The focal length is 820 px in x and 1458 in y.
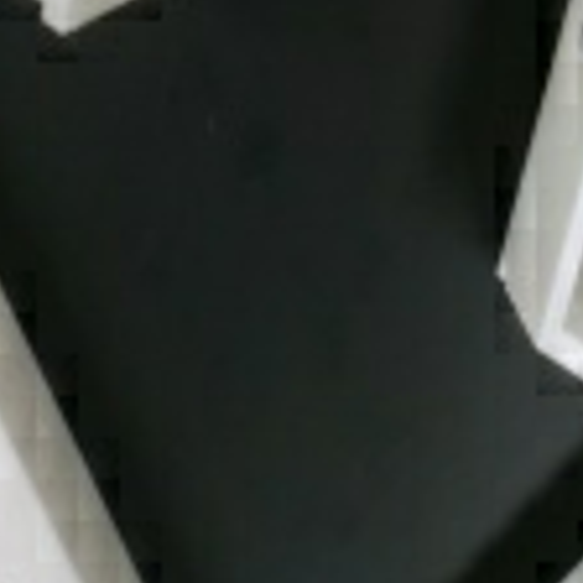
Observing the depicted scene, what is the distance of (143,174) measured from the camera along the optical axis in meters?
0.237

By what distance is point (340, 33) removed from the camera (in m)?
0.231

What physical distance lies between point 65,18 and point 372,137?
0.369 ft

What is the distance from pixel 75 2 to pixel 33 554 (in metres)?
0.108

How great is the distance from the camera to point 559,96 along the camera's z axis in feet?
0.724

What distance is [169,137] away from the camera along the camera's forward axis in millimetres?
236

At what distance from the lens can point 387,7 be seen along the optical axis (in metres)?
0.230

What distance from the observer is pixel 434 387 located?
0.803 ft

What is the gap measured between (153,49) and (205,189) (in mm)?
26

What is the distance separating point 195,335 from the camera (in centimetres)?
24.4

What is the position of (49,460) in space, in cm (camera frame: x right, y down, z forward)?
(-6.8, 2.7, 23.1)

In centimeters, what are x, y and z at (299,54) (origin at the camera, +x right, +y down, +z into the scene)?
(0.2, -3.7, 23.2)

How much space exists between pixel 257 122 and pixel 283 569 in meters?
0.078

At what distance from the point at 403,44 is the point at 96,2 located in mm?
100

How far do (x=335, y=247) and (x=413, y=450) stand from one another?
0.043 meters

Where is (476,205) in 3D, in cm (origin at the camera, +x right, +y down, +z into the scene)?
(5.3, -1.4, 23.7)

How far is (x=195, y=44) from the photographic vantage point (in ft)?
0.762

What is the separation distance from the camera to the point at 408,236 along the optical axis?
0.238 meters
